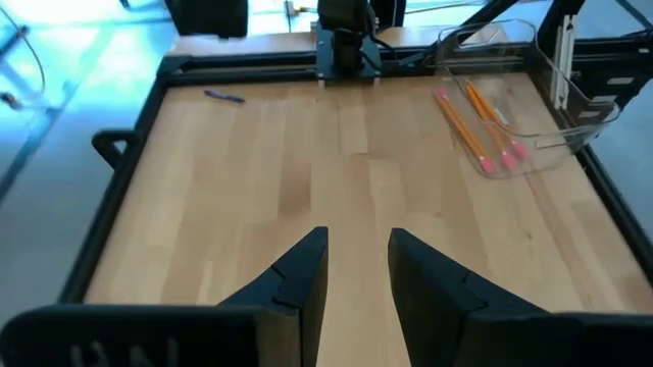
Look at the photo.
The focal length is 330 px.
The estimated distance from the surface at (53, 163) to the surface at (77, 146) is 14.3 cm.
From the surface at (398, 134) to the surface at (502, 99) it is 21.6 cm.
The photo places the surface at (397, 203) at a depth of 48.4 cm.
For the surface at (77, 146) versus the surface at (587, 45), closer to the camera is the surface at (587, 45).
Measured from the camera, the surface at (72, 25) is 260.0 cm away.
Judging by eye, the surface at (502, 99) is 60.2 cm from the camera.
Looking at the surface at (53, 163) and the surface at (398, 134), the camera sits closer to the surface at (398, 134).
